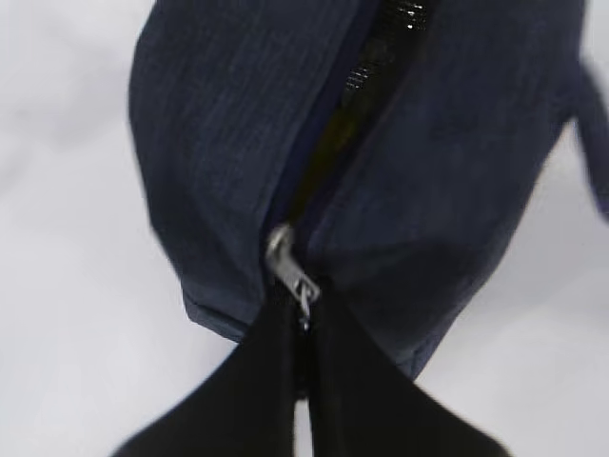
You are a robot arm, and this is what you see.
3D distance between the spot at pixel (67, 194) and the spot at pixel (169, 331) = 0.129 metres.
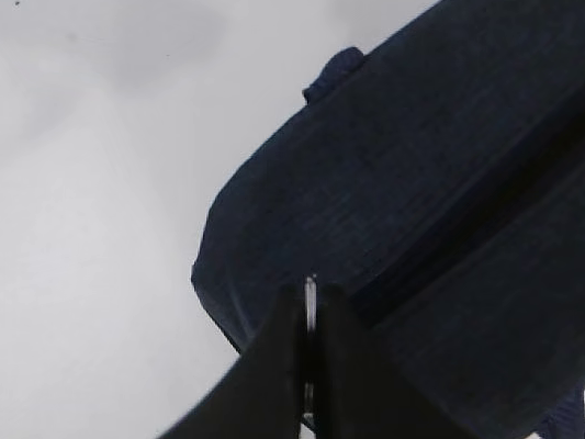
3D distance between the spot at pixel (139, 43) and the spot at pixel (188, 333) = 0.196 metres.
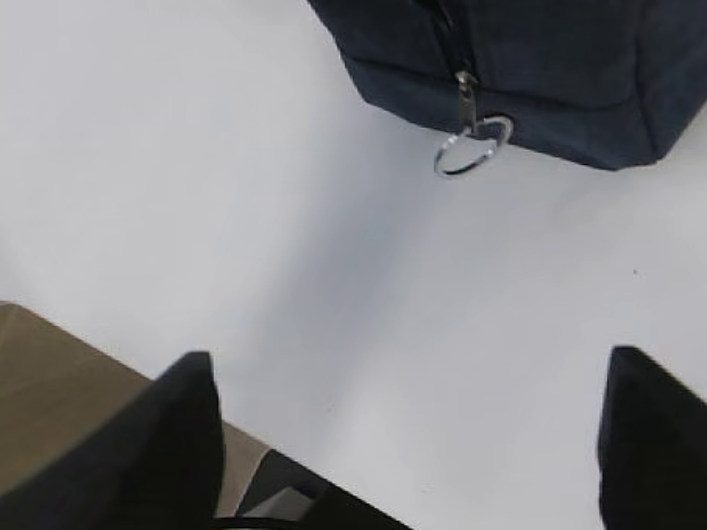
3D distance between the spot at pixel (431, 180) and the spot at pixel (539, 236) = 0.053 metres.
